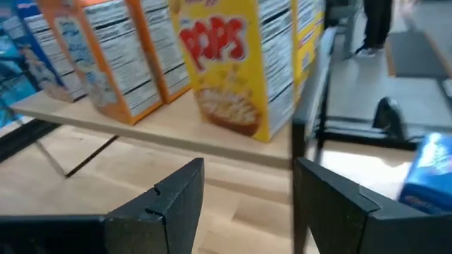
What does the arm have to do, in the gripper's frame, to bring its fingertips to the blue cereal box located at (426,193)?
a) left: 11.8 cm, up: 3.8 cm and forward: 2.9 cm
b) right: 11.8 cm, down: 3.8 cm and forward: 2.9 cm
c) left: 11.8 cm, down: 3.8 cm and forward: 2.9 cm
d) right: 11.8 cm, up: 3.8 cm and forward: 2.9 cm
b
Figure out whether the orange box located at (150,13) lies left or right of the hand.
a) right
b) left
b
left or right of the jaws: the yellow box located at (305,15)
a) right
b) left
a
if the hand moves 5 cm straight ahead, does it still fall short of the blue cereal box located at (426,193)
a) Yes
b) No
b
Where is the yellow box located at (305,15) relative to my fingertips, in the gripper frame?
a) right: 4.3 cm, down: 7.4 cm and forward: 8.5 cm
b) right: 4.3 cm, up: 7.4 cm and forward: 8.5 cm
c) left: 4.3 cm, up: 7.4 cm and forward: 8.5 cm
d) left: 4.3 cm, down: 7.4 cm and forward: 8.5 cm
b
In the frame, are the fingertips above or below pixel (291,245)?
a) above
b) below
a
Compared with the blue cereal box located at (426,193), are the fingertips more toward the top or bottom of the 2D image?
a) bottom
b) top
b
